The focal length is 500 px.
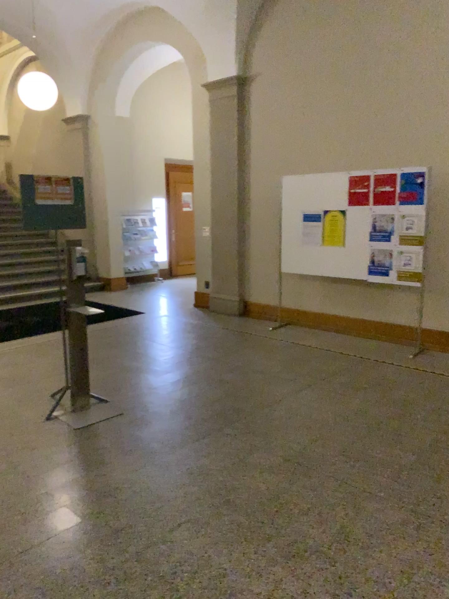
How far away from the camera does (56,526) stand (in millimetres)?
2479

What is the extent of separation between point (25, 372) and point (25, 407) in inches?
34.0

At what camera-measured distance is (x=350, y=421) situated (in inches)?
144

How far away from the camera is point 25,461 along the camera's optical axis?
3.12m

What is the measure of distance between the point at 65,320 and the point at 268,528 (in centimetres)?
227

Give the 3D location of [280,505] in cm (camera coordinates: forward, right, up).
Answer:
(263, 30, -112)

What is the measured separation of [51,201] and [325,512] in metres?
2.87

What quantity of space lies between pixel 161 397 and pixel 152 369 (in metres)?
0.71

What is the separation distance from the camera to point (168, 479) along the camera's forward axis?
289 cm

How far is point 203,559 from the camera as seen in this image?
2.23 meters

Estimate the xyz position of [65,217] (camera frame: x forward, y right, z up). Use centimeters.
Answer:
(384, -122, 58)

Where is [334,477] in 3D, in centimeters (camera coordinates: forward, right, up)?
(290, 64, -107)

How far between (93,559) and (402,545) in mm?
1418

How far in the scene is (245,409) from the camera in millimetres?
3881

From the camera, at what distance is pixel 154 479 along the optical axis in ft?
9.49

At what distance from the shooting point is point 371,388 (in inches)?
168

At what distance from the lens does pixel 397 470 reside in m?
2.97
